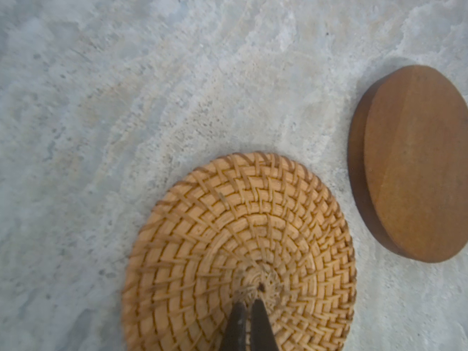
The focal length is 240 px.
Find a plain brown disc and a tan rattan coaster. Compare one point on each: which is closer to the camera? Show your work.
Plain brown disc: at (416, 164), depth ≈ 13.7 cm
Tan rattan coaster: at (243, 235), depth ≈ 10.0 cm
Depths: 10.0 < 13.7
Answer: tan rattan coaster
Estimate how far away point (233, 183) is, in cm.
9.9
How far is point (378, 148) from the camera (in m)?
0.128
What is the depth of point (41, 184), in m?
0.082
